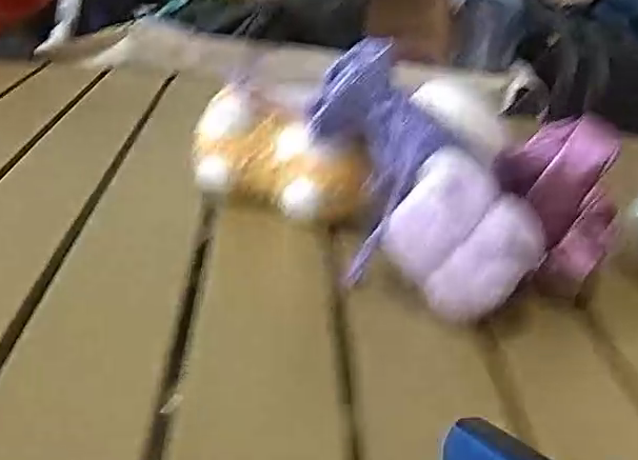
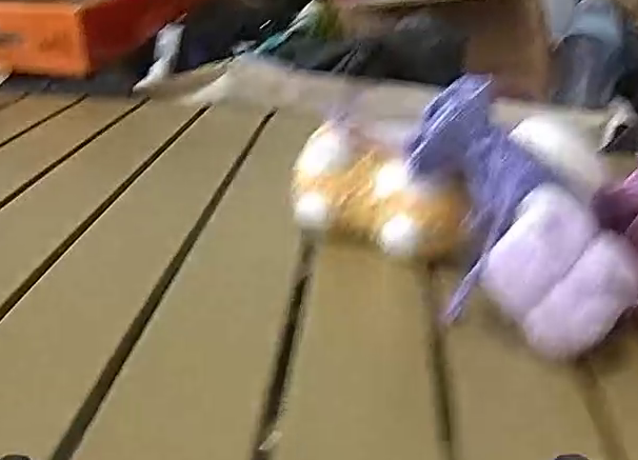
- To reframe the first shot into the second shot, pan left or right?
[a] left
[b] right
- a
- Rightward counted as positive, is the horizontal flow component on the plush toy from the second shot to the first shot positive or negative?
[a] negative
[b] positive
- a
